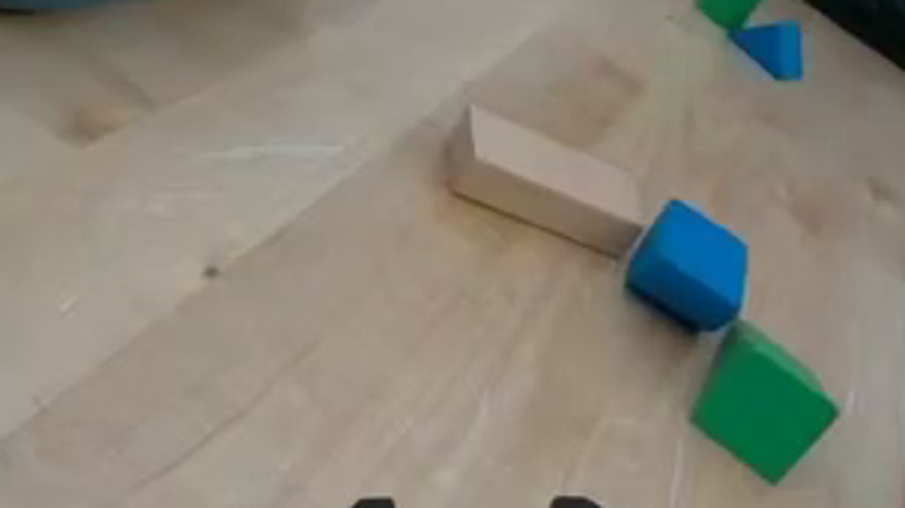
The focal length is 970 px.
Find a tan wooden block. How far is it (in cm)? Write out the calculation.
Location: (542, 183)
Edge pixels: (451, 143), (643, 225)
Size in the image = sqrt((643 - 451)^2 + (225 - 143)^2) = 209 px
Real size ≈ 6.5 cm
Distance from the camera = focal length * real size / size in the image = 970 * 6.5 / 209 = 30.2 cm
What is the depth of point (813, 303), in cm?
34.7
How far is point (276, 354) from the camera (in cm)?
21.4
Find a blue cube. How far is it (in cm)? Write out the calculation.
Location: (688, 258)
Edge pixels: (643, 237), (741, 300)
Size in the image = sqrt((741 - 643)^2 + (300 - 237)^2) = 117 px
Real size ≈ 3.3 cm
Distance from the camera = focal length * real size / size in the image = 970 * 3.3 / 117 = 27.4 cm
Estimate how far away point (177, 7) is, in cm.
29.0
